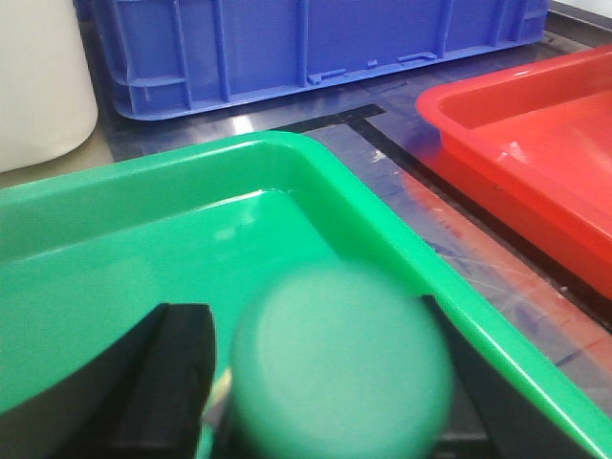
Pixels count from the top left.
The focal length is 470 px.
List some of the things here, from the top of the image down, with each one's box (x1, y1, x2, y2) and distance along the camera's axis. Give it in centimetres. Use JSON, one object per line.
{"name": "blue plastic crate", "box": [92, 0, 549, 120], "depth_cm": 32.4}
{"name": "white cylindrical container", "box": [0, 0, 98, 171], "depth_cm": 28.7}
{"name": "red plastic tray", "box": [417, 46, 612, 298], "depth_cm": 32.4}
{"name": "green plastic tray", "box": [0, 132, 612, 457], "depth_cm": 24.1}

